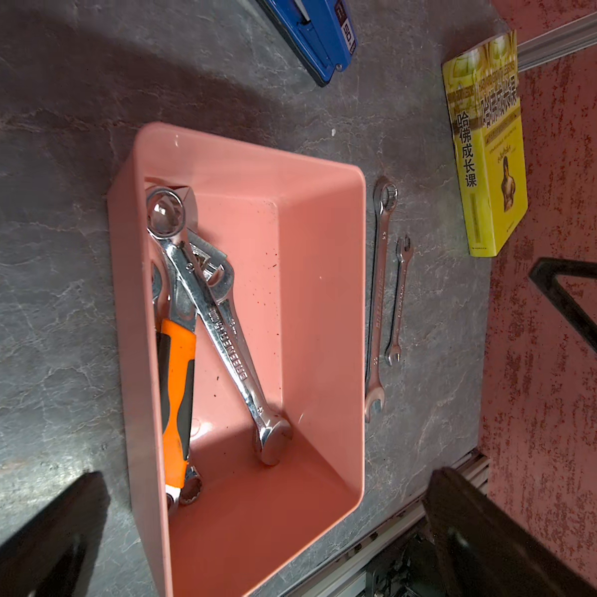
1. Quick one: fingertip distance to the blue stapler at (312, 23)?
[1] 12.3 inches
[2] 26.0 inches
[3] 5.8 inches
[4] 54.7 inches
1
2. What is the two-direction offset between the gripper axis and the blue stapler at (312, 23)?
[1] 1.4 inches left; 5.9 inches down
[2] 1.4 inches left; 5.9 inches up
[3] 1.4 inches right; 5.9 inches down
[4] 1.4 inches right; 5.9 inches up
4
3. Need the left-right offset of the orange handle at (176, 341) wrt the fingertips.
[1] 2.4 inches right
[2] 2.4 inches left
2
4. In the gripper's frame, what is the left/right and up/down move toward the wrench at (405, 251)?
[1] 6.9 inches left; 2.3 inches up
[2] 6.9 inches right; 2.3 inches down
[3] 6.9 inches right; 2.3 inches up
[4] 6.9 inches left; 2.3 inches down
2
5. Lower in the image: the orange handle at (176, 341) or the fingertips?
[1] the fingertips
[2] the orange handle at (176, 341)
1
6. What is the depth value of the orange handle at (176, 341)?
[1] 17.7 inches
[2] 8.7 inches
2
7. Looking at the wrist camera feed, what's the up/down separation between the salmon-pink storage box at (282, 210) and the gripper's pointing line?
0.8 inches up
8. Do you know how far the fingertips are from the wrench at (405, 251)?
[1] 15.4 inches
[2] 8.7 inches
1
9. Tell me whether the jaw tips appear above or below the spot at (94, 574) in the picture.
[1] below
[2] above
2
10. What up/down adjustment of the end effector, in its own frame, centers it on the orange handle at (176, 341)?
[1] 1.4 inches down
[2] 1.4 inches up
1
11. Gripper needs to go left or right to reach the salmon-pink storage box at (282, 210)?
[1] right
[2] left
1
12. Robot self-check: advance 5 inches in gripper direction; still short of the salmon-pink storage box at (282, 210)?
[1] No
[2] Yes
2
